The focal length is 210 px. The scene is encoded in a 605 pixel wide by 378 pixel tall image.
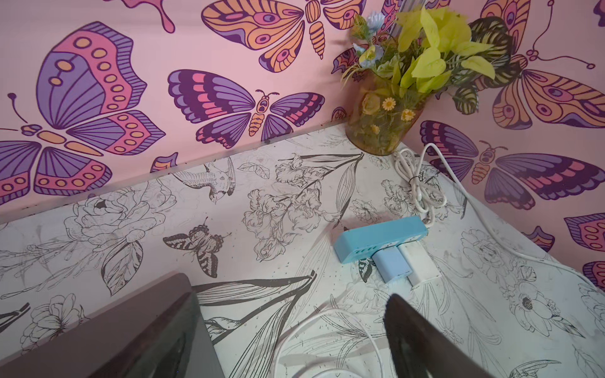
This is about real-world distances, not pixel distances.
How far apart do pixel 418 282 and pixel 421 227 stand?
86 millimetres

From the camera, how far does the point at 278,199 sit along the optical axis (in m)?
0.401

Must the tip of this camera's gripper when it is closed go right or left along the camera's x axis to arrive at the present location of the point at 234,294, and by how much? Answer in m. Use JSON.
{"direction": "left", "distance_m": 0.077}

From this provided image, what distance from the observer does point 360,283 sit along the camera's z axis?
1.073 ft

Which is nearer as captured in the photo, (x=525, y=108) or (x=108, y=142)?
(x=108, y=142)

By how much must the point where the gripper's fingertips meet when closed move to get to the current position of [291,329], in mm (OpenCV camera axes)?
(-2, 121, 175)

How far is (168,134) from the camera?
38.3cm

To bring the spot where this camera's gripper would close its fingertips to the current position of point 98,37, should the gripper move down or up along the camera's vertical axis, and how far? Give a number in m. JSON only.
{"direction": "up", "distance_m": 0.220}

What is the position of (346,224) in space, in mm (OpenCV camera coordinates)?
(100, 69, 394)

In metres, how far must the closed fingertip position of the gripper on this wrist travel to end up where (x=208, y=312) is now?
0.223

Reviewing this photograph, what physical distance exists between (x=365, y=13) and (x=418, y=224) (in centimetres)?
44.3

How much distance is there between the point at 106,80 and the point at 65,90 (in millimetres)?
46

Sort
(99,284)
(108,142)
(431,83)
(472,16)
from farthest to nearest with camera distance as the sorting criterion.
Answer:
(472,16) → (431,83) → (108,142) → (99,284)

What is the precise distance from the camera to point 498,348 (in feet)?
0.995

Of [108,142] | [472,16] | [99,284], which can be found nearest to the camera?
[99,284]

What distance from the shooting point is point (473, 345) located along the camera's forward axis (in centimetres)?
30.0

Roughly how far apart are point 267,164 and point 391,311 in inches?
15.35

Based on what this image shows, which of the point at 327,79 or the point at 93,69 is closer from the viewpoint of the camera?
the point at 93,69

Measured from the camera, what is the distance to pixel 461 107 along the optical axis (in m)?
0.429

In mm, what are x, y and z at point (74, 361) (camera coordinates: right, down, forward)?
(-214, 163, 208)

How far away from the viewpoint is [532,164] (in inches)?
17.95

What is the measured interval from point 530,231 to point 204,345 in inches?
27.52

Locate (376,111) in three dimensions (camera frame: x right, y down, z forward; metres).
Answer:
(0.194, -0.159, 0.490)

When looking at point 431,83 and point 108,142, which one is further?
point 431,83

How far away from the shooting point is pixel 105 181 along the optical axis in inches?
14.44

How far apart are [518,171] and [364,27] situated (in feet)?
1.493

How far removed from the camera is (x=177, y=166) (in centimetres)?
42.3
